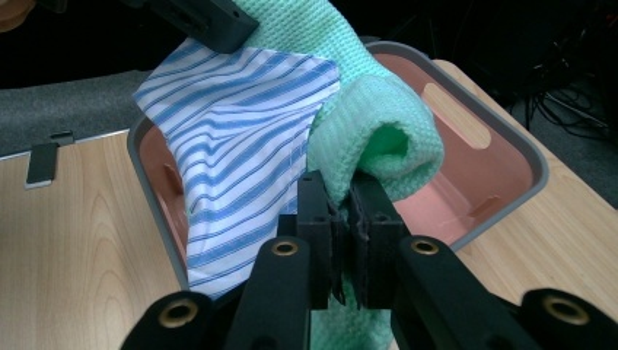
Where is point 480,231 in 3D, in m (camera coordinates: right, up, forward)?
(0.107, -0.035, 0.196)

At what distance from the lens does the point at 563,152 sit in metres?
1.369

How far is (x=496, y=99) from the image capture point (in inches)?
57.65

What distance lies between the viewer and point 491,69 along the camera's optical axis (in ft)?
4.599

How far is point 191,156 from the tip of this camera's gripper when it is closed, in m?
0.057

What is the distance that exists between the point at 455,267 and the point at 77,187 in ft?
1.073

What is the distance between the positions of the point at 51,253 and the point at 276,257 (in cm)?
27.5

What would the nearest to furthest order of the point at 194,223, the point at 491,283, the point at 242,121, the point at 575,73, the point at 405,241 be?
the point at 405,241 < the point at 194,223 < the point at 242,121 < the point at 491,283 < the point at 575,73

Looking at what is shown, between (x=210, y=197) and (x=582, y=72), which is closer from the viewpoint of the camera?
(x=210, y=197)

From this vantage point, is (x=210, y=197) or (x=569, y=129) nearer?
(x=210, y=197)

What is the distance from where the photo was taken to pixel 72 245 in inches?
10.03

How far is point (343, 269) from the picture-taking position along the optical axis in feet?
0.281

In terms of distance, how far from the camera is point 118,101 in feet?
3.948

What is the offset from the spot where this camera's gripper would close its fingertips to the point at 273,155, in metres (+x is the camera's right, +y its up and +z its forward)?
(-0.022, 0.014, 0.005)

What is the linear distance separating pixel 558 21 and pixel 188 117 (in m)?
1.472

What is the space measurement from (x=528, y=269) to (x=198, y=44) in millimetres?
318

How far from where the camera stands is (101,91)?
4.016ft

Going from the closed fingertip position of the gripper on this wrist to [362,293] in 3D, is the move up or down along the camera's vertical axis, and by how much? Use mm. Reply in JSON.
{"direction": "down", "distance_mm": 23}

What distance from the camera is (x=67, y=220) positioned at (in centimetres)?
26.6

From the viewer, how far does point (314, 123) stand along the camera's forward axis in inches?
4.87

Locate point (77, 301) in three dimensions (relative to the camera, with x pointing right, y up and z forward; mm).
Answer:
(-170, -93, 232)

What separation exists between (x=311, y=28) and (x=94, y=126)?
125.4 cm

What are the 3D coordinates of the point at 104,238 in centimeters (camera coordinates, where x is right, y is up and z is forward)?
(-16.9, -5.3, 26.1)

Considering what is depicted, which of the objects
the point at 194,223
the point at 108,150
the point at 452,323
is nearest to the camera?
the point at 452,323

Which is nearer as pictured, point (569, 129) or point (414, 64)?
point (414, 64)

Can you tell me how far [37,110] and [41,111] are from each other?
18mm

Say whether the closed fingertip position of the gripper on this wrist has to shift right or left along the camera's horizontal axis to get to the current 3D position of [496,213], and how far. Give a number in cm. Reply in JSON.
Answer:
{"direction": "right", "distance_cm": 11.4}
